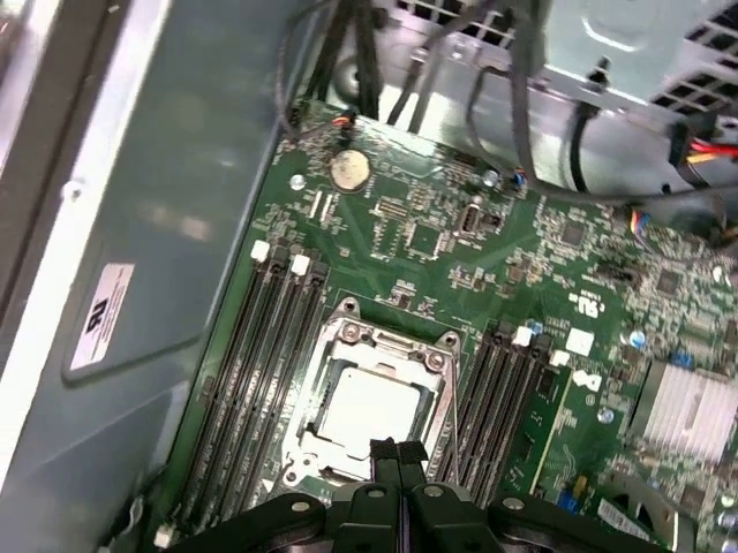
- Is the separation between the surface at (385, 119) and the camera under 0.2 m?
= no
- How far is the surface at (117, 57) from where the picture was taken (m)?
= 0.088
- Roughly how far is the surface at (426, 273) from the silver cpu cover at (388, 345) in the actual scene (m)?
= 0.042
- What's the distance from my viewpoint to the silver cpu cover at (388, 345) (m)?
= 0.231
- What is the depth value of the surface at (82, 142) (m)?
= 0.088
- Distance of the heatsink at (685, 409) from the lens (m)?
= 0.231
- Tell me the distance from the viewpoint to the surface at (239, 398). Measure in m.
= 0.234
